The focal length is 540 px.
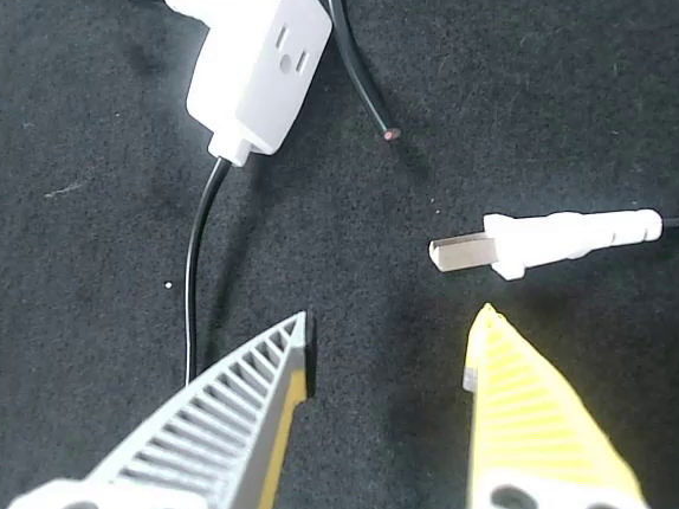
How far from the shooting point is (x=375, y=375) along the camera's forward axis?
151mm

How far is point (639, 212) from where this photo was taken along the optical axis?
5.24 inches

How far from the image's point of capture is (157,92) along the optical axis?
191 mm

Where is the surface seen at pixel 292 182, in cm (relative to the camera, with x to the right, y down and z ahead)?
(-1.5, -2.3, 16.9)

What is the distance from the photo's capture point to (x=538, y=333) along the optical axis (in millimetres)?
141

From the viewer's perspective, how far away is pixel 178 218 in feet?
0.586

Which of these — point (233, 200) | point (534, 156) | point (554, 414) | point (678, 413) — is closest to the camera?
point (554, 414)

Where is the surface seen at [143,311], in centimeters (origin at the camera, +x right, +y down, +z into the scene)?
(-6.4, 1.9, 17.5)

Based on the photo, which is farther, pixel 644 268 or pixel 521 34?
pixel 521 34

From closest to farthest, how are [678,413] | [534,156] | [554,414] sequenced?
[554,414]
[678,413]
[534,156]

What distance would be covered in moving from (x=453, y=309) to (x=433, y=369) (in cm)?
1.7

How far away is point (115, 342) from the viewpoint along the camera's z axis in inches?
6.94

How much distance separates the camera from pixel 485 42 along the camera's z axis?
161mm

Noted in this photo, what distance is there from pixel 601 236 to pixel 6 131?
0.212m

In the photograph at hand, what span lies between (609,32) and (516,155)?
1.71 inches

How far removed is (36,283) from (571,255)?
0.174 m

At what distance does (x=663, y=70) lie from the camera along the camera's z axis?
0.478ft

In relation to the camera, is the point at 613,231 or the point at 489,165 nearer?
the point at 613,231

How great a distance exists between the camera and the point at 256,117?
156 millimetres

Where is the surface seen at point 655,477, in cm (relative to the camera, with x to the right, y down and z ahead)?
(7.5, 5.3, 12.9)

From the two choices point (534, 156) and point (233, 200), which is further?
point (233, 200)

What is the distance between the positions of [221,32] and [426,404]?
11.8cm

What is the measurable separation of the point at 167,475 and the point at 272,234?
0.310 ft
